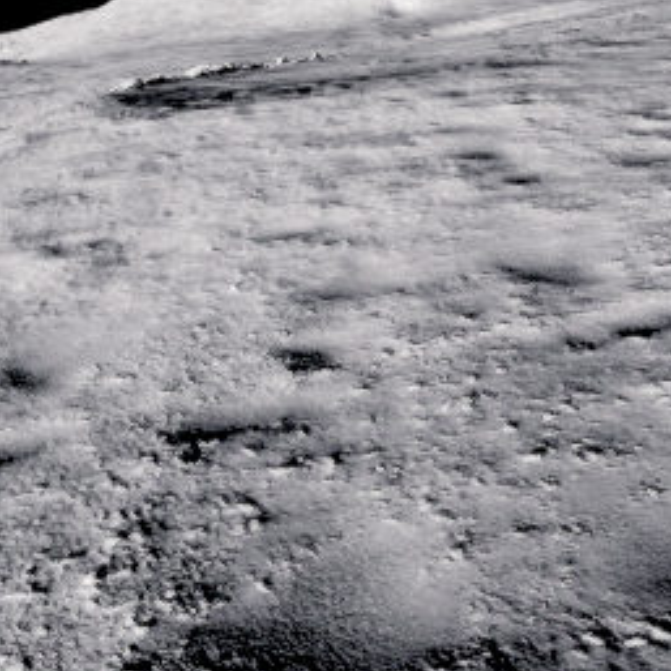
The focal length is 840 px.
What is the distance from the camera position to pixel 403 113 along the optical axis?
13112mm

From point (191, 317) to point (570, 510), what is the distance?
4460 millimetres

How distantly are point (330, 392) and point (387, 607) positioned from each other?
7.28 feet

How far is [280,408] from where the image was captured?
546 cm

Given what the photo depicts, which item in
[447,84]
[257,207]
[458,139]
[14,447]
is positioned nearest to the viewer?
[14,447]

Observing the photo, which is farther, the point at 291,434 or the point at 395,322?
the point at 395,322

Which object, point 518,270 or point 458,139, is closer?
point 518,270

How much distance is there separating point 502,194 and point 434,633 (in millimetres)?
6256

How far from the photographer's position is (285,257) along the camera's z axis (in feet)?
27.6

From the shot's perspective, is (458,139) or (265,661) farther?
(458,139)

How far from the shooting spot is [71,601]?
398cm

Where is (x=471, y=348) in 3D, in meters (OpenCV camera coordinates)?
(0.92, 0.05, 5.66)

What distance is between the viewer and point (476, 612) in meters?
3.25

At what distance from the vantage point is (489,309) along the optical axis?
616cm

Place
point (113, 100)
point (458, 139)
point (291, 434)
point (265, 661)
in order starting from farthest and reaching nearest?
point (113, 100) → point (458, 139) → point (291, 434) → point (265, 661)

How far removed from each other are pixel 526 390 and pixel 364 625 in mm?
1963

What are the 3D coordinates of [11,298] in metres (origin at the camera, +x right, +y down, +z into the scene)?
(-3.40, -0.47, 9.20)

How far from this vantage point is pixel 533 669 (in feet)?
9.61

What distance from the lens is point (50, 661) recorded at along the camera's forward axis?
362 cm

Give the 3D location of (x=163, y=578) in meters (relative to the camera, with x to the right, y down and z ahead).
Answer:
(-0.73, 1.00, 3.97)

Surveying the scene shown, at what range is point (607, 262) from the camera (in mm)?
6400

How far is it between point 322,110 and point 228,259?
6838 mm

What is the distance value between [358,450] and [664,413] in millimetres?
1587
